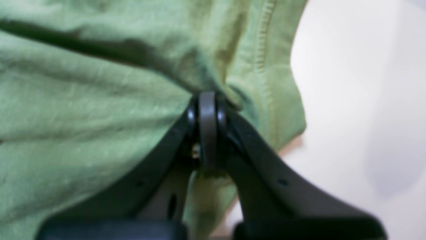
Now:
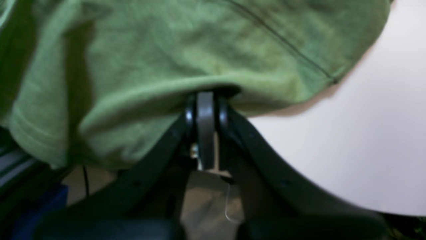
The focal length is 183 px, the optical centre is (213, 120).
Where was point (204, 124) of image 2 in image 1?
moved
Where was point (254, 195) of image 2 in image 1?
on the gripper
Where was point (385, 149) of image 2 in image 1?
out of view
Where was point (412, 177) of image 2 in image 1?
out of view
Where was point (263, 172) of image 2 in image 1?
on the gripper
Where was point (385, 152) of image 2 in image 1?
out of view
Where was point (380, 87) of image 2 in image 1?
out of view
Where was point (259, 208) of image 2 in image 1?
on the gripper
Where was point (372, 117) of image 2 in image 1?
out of view
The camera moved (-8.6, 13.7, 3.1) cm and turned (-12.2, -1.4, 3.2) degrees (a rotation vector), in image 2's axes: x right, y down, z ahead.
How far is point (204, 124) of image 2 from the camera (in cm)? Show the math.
Same point in image 1: it moved, so can't triangulate
Estimated depth ~ 9.0 cm
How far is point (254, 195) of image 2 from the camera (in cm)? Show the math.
Same point in image 1: it moves with the camera, so can't triangulate
Estimated depth ~ 6.8 cm
